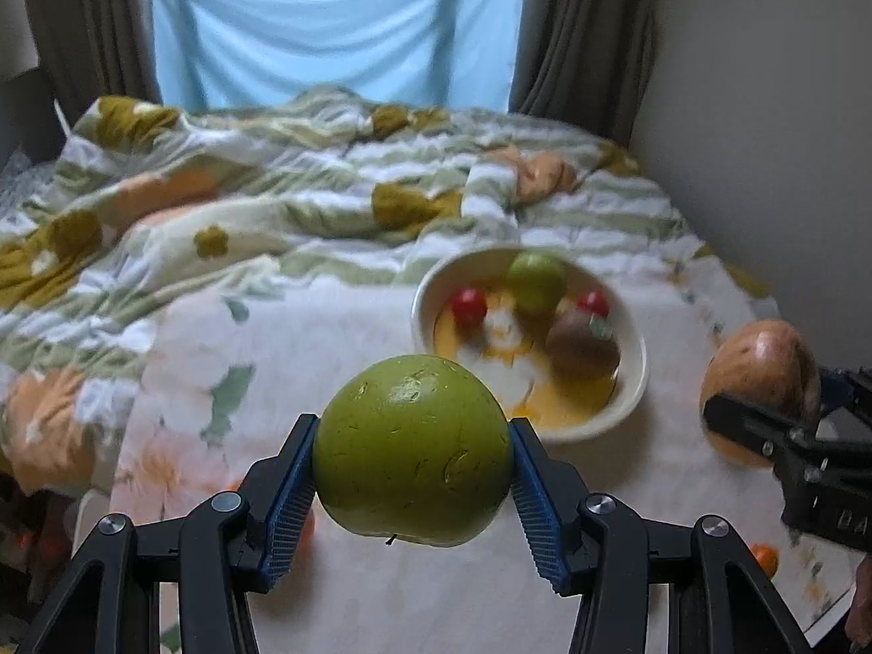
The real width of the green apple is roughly 49 millimetres.
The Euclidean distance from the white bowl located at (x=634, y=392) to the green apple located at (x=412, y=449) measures 254 millimetres.
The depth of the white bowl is 275 millimetres.
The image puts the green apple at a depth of 84 millimetres.
